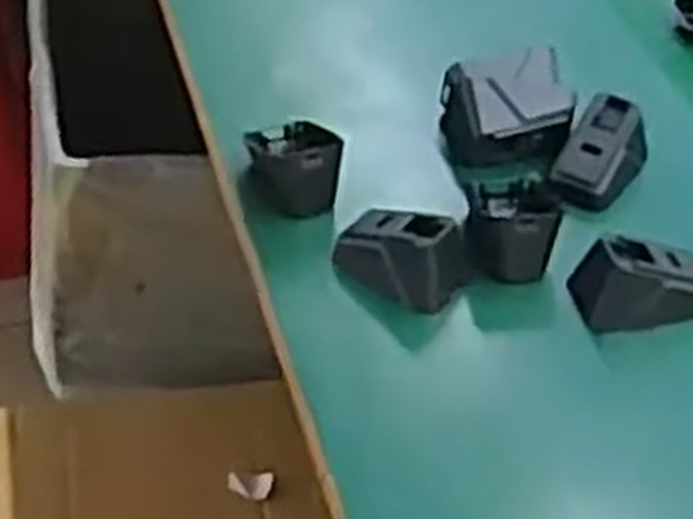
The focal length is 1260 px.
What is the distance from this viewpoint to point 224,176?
29.19 inches

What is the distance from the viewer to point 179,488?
0.970 meters

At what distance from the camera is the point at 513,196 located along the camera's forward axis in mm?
703

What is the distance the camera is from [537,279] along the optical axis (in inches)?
26.21

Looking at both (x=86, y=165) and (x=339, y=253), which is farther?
(x=86, y=165)

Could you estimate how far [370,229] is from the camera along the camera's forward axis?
0.666 meters

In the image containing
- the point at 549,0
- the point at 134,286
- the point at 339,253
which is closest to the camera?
the point at 339,253

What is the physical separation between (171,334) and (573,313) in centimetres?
48.5

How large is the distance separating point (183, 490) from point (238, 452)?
2.09 inches

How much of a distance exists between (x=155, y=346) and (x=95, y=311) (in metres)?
0.060

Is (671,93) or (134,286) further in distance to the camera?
(134,286)

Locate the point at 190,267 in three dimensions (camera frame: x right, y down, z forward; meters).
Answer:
(-0.126, 0.006, 1.019)

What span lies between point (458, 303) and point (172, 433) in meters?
0.404

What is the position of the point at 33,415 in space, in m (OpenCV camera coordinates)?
(-0.249, 0.124, 1.009)

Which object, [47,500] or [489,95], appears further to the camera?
[47,500]

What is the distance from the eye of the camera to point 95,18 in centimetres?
123.0

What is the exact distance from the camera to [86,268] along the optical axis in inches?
40.23

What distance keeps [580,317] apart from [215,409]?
1.442ft

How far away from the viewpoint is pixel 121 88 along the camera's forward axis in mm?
1258

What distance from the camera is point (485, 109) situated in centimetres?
72.4

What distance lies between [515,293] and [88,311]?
0.489 meters

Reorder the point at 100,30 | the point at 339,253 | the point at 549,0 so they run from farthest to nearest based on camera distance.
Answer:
1. the point at 100,30
2. the point at 549,0
3. the point at 339,253

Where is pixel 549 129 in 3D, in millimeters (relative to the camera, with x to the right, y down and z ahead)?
(117, -75, 724)
